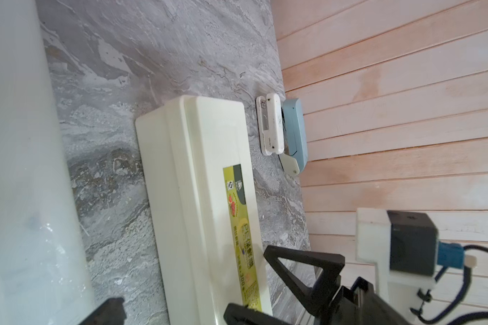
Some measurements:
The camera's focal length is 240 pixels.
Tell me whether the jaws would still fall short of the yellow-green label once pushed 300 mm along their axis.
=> no
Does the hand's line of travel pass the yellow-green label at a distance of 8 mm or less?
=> no
